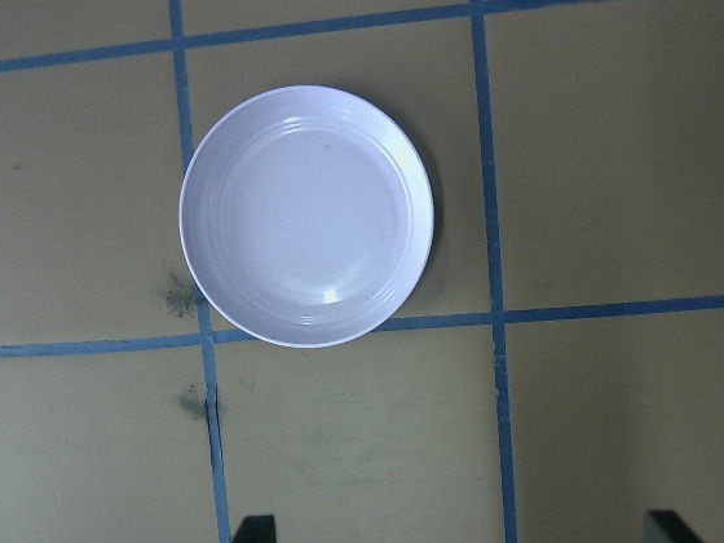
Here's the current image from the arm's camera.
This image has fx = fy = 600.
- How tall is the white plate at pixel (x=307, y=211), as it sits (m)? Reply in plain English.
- I'd say 0.023 meters.
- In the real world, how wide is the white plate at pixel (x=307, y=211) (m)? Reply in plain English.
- Somewhere near 0.196 meters.
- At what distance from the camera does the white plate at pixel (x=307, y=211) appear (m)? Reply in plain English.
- Around 0.479 meters.
